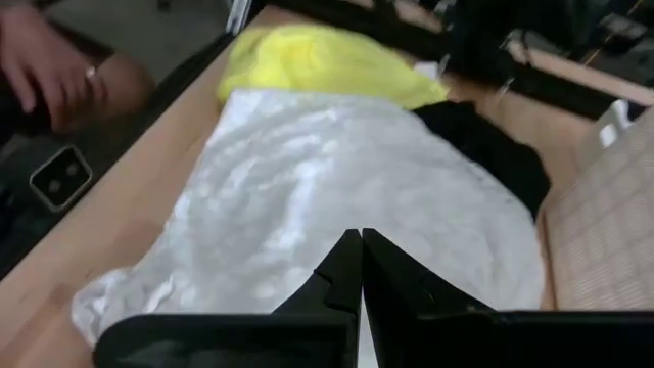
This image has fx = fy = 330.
Between the black cloth at (509, 159) and the image centre, which has the larger pixel x-coordinate, the centre or the object?
the object
If the centre marker had to be moved to sit on the black cloth at (509, 159), should the marker go left or right?
right
